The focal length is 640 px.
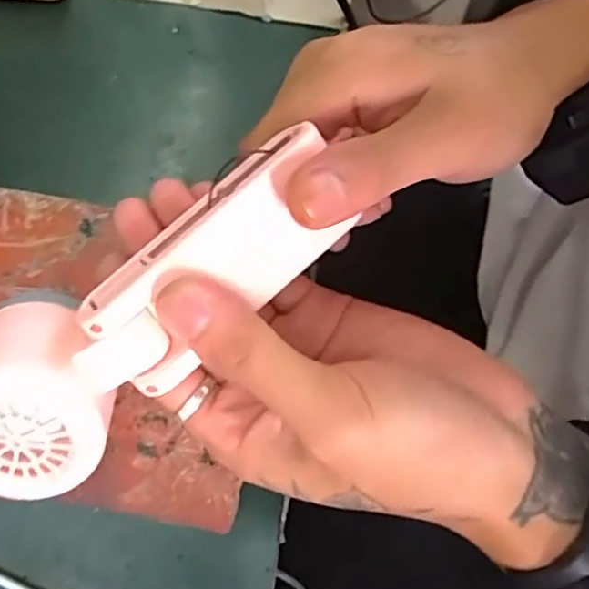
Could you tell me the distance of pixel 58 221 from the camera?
282 mm

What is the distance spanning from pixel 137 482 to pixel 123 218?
0.111 m

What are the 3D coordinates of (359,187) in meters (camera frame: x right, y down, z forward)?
(0.019, -0.035, 0.213)

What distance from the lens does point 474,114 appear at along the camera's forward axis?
0.226 meters

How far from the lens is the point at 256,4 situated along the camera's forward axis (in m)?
0.378

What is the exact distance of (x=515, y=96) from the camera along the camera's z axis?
23.6 cm

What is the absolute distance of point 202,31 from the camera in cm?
36.8

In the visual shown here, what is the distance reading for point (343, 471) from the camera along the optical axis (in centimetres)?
21.0

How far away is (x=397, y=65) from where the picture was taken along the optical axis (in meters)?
0.227

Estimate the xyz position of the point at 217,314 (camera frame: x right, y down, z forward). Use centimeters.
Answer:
(-2.6, 0.6, 20.1)

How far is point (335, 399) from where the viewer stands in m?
0.205

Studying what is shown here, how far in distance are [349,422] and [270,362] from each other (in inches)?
1.15

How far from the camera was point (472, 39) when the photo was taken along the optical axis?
0.238 m

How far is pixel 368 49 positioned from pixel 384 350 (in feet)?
0.355

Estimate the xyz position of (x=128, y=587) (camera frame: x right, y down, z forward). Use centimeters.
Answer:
(-7.5, 12.8, 28.2)
